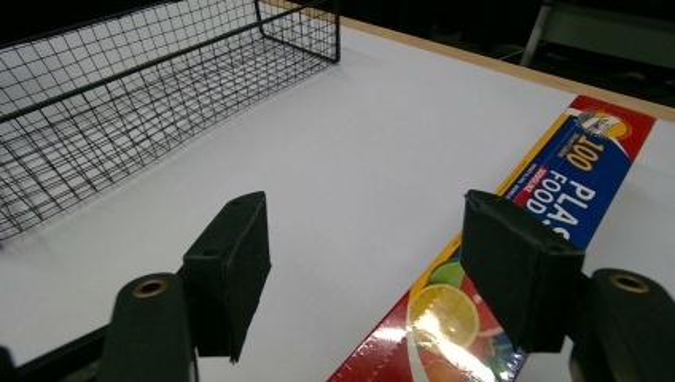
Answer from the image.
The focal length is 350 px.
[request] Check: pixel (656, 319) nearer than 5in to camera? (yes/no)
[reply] yes
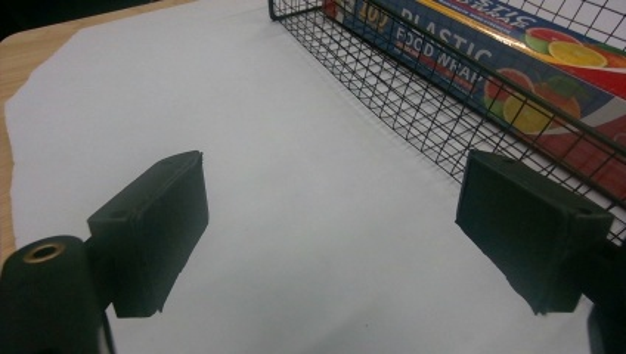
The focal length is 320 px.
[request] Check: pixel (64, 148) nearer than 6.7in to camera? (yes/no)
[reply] no
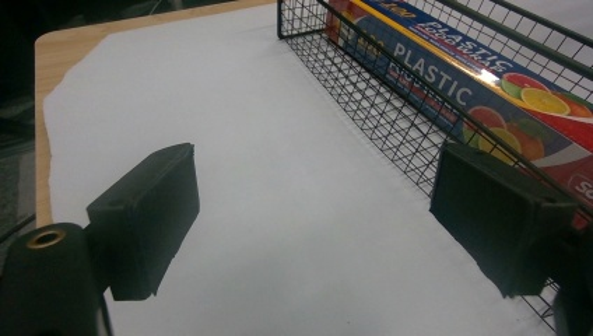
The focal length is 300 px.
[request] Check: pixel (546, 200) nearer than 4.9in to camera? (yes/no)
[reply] yes
